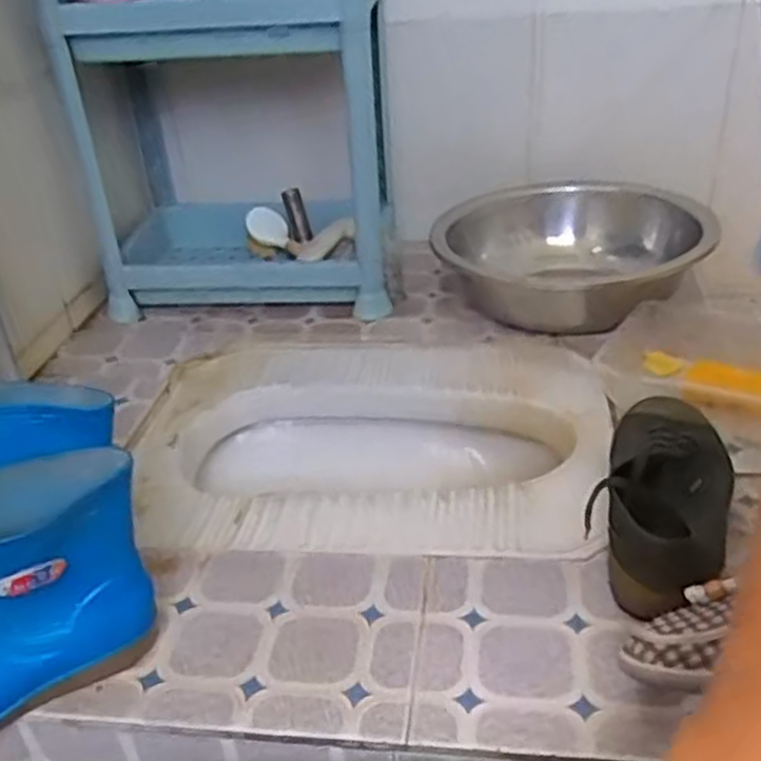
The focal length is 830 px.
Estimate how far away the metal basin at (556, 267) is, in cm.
102.5
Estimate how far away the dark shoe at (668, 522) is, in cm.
66.6
